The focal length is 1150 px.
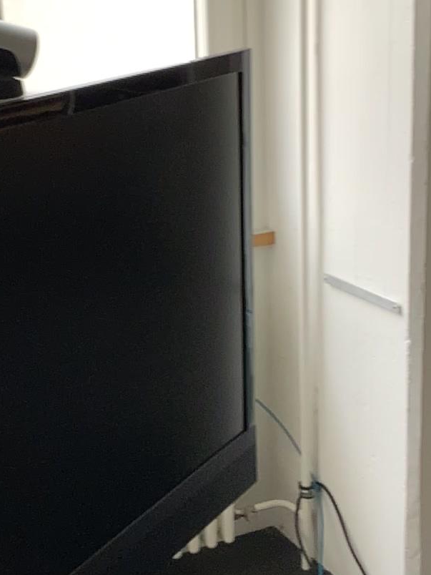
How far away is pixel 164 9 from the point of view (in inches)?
120

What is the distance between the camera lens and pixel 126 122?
1719 mm

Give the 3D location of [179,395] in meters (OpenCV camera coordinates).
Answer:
(-0.06, 0.19, 1.97)

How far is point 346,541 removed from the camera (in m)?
2.72

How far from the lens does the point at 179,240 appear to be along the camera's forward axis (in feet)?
6.23

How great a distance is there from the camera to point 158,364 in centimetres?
190

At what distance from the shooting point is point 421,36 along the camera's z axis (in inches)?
84.6

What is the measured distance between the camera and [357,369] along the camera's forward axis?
255cm

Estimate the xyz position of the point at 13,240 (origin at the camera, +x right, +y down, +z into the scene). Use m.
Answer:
(-0.27, -0.06, 1.52)

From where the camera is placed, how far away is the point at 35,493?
5.39 feet

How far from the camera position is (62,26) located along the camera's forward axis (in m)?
3.01
